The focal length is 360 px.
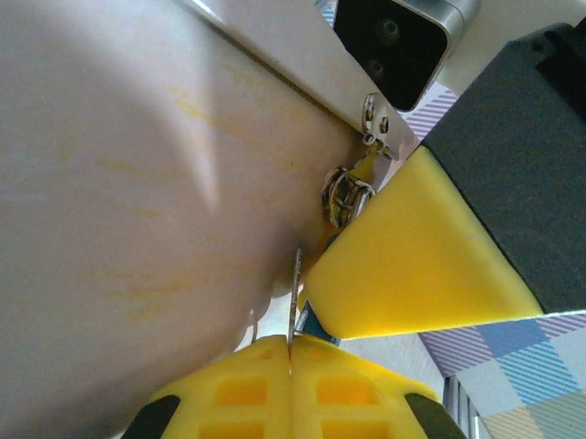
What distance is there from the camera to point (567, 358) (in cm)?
57.0

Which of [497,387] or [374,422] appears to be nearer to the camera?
[374,422]

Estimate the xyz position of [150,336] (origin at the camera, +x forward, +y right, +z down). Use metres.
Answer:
(0.063, -0.024, 0.020)

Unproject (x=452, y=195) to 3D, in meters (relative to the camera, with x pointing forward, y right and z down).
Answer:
(0.062, 0.029, -0.004)

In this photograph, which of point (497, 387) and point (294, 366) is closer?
point (294, 366)

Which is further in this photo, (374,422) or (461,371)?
(461,371)

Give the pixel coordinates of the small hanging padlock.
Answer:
(345, 195)

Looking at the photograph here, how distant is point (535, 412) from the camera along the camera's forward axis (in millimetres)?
599

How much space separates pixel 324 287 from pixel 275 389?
0.081 ft

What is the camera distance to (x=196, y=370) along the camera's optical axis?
0.075 meters

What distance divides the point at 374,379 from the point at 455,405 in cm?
61.1

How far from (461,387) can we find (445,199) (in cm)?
70.3

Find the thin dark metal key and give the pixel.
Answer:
(294,299)

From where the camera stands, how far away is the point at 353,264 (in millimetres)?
76

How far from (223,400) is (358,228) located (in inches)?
1.70

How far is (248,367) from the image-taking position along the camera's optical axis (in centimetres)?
7.4

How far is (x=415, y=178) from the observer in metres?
0.066

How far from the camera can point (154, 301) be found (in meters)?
0.062

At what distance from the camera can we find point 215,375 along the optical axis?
0.071 m
